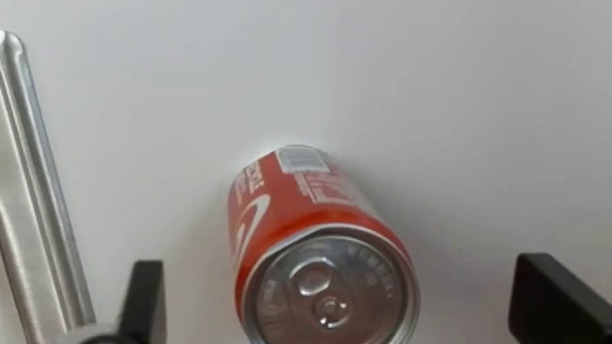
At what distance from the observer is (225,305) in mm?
303

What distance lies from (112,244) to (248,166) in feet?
0.241

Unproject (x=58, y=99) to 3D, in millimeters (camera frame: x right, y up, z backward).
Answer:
(-106, 32, -272)

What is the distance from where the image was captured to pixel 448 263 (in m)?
0.312

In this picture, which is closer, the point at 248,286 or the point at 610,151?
the point at 248,286

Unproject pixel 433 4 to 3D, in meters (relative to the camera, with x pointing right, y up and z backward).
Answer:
(0.051, 0.069, -0.284)

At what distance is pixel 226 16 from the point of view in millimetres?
274

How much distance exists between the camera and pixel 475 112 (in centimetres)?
29.7

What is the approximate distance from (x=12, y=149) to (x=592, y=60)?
25.0 centimetres

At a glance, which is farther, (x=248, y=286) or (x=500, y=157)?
(x=500, y=157)

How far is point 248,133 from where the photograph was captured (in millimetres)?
286

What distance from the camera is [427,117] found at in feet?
0.966

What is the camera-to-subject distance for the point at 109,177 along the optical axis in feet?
0.926

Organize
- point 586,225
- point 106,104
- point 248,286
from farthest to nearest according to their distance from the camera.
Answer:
point 586,225, point 106,104, point 248,286

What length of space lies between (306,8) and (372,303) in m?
0.137

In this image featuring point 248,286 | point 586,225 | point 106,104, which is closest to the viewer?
point 248,286

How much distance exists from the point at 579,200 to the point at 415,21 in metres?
0.112

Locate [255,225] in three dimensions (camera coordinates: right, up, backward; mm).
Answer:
(-16, -17, -205)

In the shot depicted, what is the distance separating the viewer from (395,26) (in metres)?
0.284

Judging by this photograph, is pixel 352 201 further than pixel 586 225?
No

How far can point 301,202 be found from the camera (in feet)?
0.673

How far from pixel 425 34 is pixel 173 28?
0.106 m

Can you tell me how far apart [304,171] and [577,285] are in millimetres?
114
